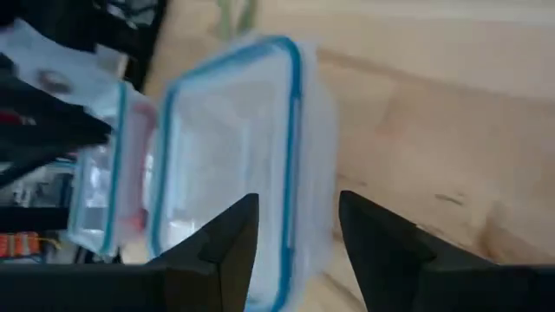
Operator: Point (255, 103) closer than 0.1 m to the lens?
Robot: No
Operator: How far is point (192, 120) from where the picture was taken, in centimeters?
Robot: 26.3
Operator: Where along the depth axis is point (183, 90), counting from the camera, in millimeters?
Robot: 274
